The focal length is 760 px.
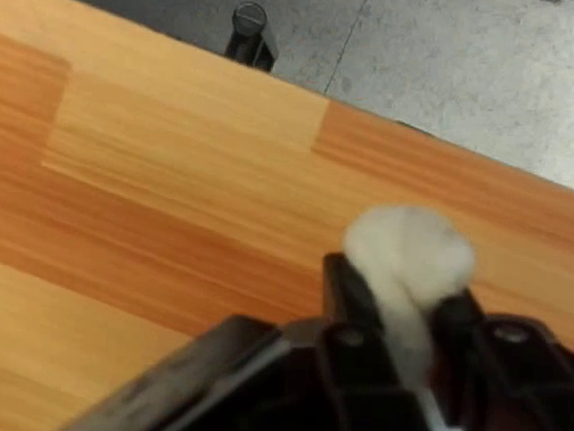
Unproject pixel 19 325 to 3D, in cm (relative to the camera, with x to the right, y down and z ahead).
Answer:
(-8.2, 3.4, 23.0)

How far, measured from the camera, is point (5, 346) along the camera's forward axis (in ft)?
0.76

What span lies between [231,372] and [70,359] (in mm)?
129

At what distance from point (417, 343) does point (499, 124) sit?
66.2 centimetres

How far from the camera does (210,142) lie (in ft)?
0.74

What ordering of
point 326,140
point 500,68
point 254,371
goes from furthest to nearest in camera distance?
point 500,68 > point 326,140 > point 254,371

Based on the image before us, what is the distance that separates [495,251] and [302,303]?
0.195 feet

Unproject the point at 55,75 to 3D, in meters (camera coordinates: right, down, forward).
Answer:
(-0.068, -0.041, 0.220)

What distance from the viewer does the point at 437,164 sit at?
0.22 metres

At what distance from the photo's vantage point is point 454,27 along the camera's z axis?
29.81 inches

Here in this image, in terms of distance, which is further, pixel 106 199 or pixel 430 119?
pixel 430 119

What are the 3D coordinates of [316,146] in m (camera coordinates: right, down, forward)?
(0.009, -0.020, 0.219)

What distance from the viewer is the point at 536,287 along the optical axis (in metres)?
0.23

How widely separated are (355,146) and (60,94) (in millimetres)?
88

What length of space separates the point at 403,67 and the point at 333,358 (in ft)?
2.23

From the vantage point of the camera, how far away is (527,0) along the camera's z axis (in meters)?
0.75

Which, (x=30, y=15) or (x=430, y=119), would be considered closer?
(x=30, y=15)

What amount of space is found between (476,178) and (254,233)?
68 millimetres

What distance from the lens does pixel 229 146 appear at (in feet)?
0.74

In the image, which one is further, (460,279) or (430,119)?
(430,119)

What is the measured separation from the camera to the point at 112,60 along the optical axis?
223mm

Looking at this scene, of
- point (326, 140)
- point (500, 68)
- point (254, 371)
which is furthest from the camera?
point (500, 68)

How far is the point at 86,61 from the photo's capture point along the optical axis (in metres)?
0.22
